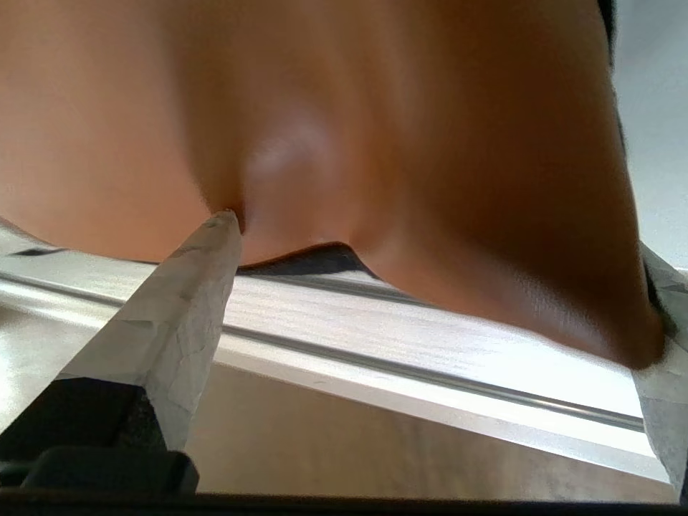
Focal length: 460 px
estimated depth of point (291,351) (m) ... 0.27
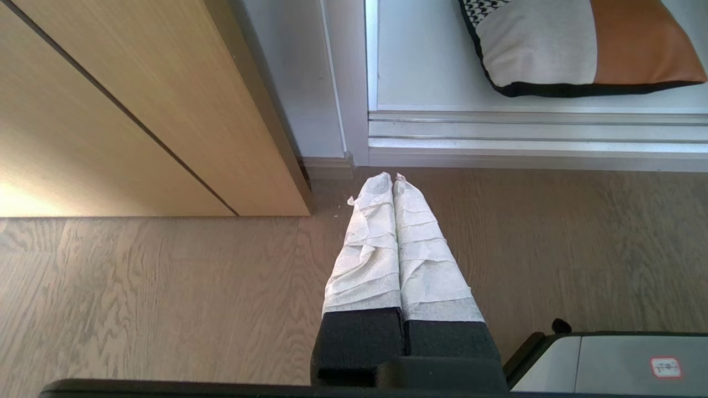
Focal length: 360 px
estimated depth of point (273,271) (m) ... 0.73
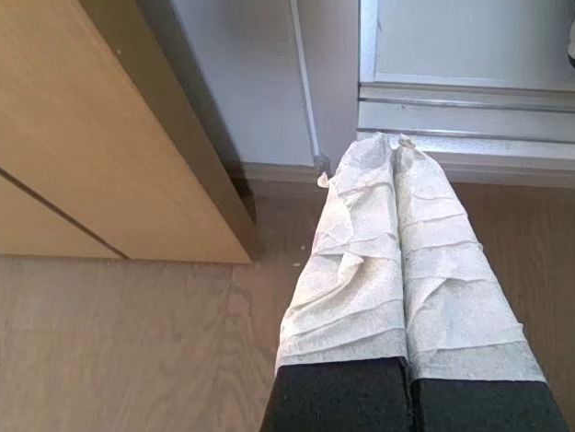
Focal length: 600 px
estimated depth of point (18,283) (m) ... 0.76
